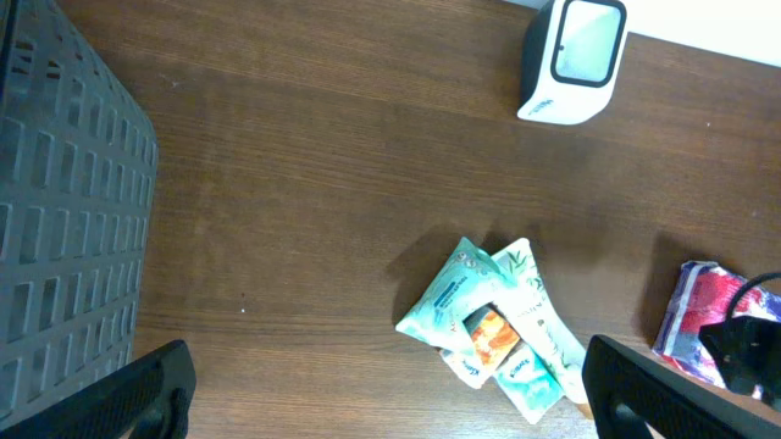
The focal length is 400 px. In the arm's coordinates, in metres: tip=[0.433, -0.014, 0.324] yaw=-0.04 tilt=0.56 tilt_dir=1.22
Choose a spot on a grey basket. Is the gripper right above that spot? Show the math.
Grey basket: pixel (77, 133)
Spot straight below the gripper: (330, 274)
Offset right in the picture ≈ -0.151 m
Offset up in the picture ≈ 0.089 m
Picture right, in the arm's axes = (cos(yaw), sin(yaw)) = (cos(-0.04), sin(-0.04)) = (0.999, -0.040)
Picture up, in the arm's axes = (-sin(yaw), cos(yaw)) = (0.040, 0.999)
Move = offset right × picture right + offset up × picture up = -0.151 × (0.999, -0.040) + 0.089 × (0.040, 0.999) = (-0.147, 0.095) m
Target = tip + move = (0.433, -0.014) + (-0.147, 0.095) = (0.286, 0.081) m
Length of the move = √((-0.147)² + 0.095²) = 0.175 m
Lined up (within 0.02 m)? 0.175 ≥ 0.02, so no
